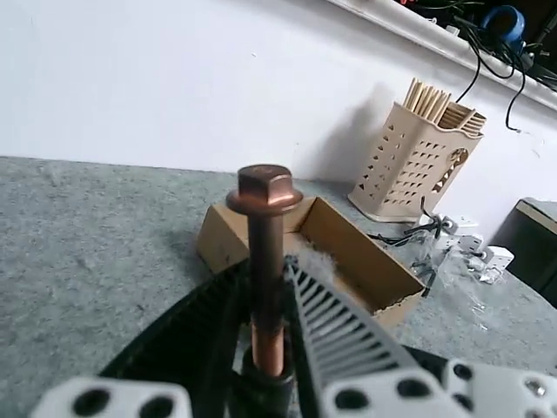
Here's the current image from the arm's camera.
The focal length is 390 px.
Prompt: Is the bolt at (264, 244) in excess of 0.043 m from the lens?
Response: Yep

Prompt: At what distance from the camera does the beige perforated holder at (422, 152) appear, in m?
Response: 0.565

Prompt: Looking at this photo, would you say the surface at (442, 79) is nearer to the camera than the surface at (510, 89)?
Response: Yep

Prompt: Let me know the depth of the surface at (88, 120). Report lengths in m.
Response: 0.404

Prompt: Could you estimate how far the surface at (321, 303) is from the camera, in m?
Response: 0.103

Prompt: How much distance separates the camera from the surface at (333, 373), in m?
Response: 0.080

Prompt: Estimate the camera's range to the surface at (409, 336). Report lengths in m.
Response: 0.376

Prompt: Estimate how far the surface at (192, 323) lies from the bolt at (264, 244) in the physical scene. Report lengths in m.
Response: 0.027

